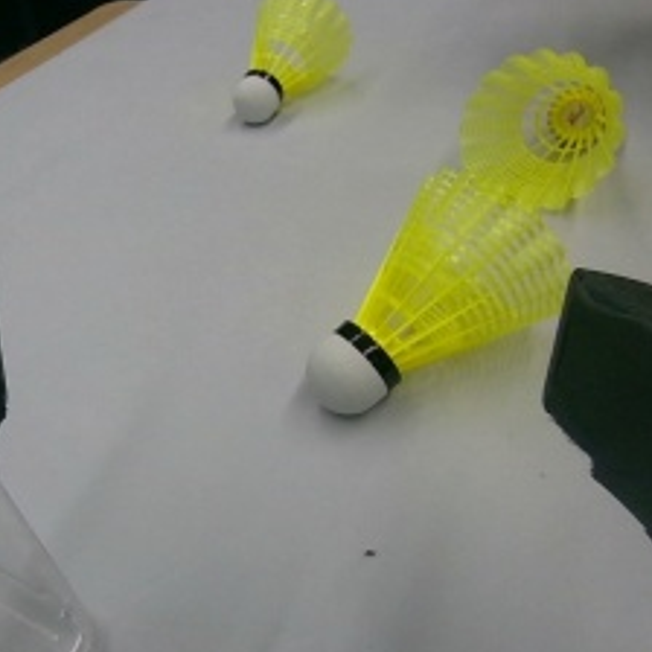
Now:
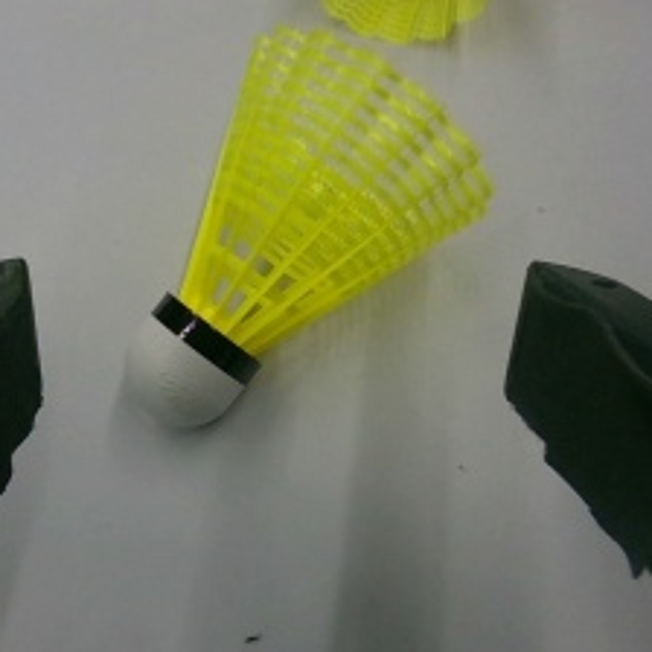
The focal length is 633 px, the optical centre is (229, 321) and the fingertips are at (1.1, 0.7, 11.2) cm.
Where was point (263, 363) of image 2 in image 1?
[402, 379]
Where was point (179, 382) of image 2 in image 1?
[346, 371]
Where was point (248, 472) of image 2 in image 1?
[380, 453]
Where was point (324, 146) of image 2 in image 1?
[462, 235]
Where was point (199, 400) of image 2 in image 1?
[357, 388]
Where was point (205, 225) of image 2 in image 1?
[377, 279]
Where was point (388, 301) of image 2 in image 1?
[499, 365]
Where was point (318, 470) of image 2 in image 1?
[433, 459]
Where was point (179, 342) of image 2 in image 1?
[349, 345]
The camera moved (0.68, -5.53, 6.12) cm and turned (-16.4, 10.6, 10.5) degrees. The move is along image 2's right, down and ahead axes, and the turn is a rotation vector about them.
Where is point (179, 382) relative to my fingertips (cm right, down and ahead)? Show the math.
Match in image 1: (346, 371)
Lens distortion: small
Without the rotation = (346, 371) rotated by (16.4, -10.6, -10.5) degrees = (219, 177)
Parallax in y = 177 − 382 = -205 px
Pixels from centre = 177 − 321 = -144 px
Depth = (focal length × move down − pixels from centre × move ahead) / parallax = (633 × (-5.53) − (-144) × 6.12) / (-205) = (-3500.49 − (-881.28)) / (-205) = -2619.21 / (-205) = 12.8 cm
Right of the camera = (x − centre x) × depth / focal length = (179 − 229) × 12.8 / 633 = -1.0 cm
Down from the camera = (y − centre y) × depth / focal length = (382 − 321) × 12.8 / 633 = 1.2 cm
From the fingertips = (right, down, depth) − fingertips = (-1.0, 1.2, 12.8) − (1.1, 0.7, 11.2) = (-2.1, 0.5, 1.6) cm
Between the fingers? maybe
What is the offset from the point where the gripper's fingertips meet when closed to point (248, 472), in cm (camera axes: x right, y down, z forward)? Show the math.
Match in image 1: (380, 453)
Lens distortion: small
Without the rotation = (380, 453) rotated by (16.4, -10.6, -10.5) degrees = (263, 251)
Parallax in y = 251 − 472 = -221 px
Pixels from centre = 251 − 321 = -70 px
Depth = (focal length × move down − pixels from centre × move ahead) / parallax = (633 × (-5.53) − (-70) × 6.12) / (-221) = (-3500.49 − (-428.4)) / (-221) = -3072.09 / (-221) = 13.9 cm
Right of the camera = (x − centre x) × depth / focal length = (248 − 229) × 13.9 / 633 = 0.4 cm
Down from the camera = (y − centre y) × depth / focal length = (472 − 321) × 13.9 / 633 = 3.3 cm
From the fingertips = (right, down, depth) − fingertips = (0.4, 3.3, 13.9) − (1.1, 0.7, 11.2) = (-0.7, 2.6, 2.7) cm
Between the fingers? no
